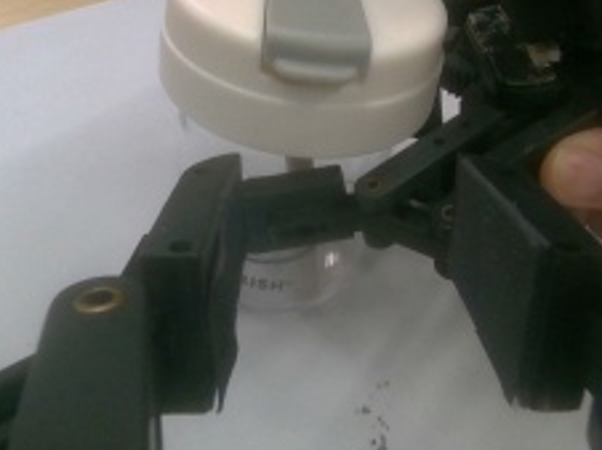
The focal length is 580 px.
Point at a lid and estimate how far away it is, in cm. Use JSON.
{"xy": [302, 62], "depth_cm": 13.4}
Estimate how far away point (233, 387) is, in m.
0.191
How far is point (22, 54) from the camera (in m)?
0.326
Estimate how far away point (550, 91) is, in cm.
15.5
